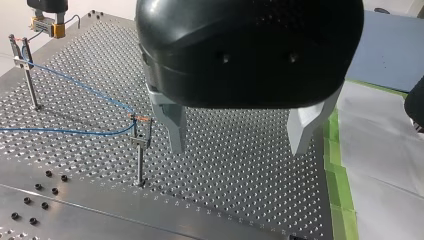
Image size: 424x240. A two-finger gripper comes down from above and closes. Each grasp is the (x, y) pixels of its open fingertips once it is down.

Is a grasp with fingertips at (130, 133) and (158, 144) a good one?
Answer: Yes

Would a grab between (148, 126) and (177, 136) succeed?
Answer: No

